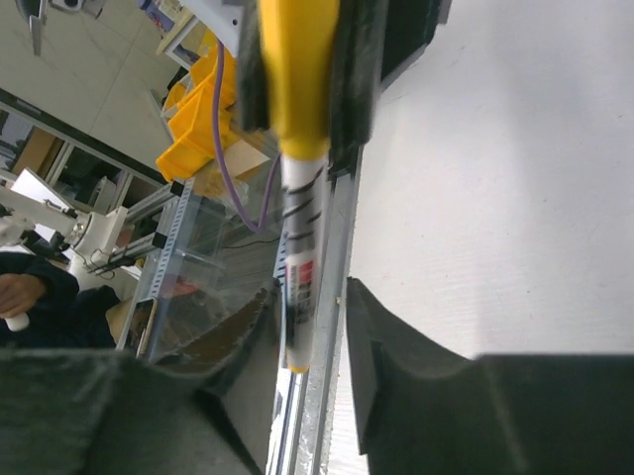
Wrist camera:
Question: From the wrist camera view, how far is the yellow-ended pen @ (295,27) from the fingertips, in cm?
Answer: Approximately 10.2 cm

